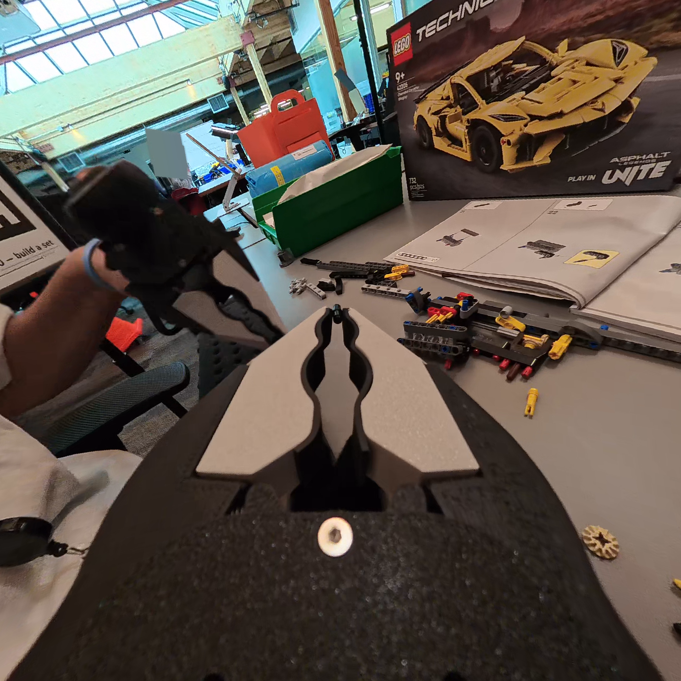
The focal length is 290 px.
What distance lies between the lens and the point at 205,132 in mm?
4691

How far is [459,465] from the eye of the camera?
0.065m

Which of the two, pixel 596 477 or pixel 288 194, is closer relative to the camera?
pixel 596 477

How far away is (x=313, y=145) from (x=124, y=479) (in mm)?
1342

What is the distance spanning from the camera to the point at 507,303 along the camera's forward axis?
0.279 m

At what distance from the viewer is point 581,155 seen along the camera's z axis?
366 millimetres

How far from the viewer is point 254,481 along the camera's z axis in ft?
0.206

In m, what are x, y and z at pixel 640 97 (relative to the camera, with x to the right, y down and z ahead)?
(0.321, -0.260, 0.305)

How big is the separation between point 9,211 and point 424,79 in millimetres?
786

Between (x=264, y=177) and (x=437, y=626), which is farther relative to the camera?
(x=264, y=177)

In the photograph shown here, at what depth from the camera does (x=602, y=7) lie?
291mm

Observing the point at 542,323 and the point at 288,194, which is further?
the point at 288,194

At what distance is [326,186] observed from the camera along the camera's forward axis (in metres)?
0.516

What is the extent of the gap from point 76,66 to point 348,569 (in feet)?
25.079

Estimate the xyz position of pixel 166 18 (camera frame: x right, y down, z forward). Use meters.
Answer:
(-2.940, -5.445, 4.828)

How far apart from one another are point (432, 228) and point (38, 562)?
53.4 centimetres

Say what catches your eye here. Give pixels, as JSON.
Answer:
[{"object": "black pin", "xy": [335, 308]}]

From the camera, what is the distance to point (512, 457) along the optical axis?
67 mm
